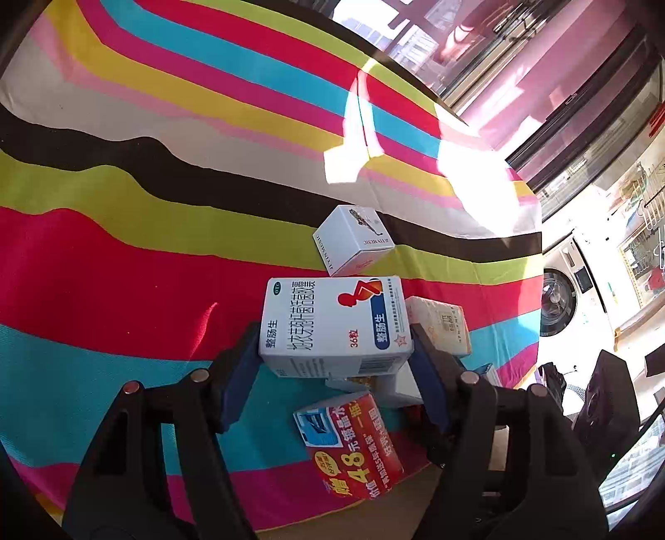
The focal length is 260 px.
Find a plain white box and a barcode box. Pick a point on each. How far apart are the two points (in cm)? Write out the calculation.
Plain white box: pixel (352, 239), depth: about 17.3 cm
Barcode box: pixel (322, 327), depth: about 10.7 cm
Gap in the image plane: about 4.6 cm
Depth gap = 17.3 - 10.7 = 6.6 cm
Total distance = sqrt(gap in the image plane^2 + depth gap^2) = sqrt(4.6^2 + 6.6^2) = 8.0 cm
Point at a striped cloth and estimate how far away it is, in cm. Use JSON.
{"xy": [178, 147], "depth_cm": 16.7}
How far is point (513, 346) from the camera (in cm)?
32.4
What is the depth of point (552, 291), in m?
1.369
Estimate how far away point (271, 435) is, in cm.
11.1
